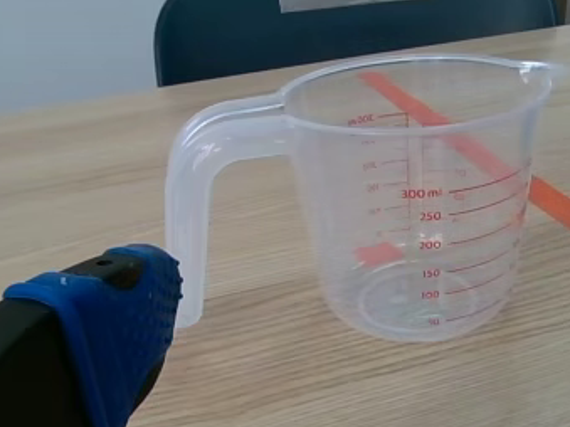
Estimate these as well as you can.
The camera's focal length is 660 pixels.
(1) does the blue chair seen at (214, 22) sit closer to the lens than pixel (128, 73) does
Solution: yes
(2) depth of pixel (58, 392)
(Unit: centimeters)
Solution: 9.0 centimeters
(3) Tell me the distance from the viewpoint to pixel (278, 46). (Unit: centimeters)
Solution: 72.3 centimeters
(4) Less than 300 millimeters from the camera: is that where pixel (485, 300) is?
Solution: yes
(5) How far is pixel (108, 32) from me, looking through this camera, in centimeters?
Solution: 116.4 centimeters
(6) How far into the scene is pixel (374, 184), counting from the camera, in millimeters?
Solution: 203 millimeters
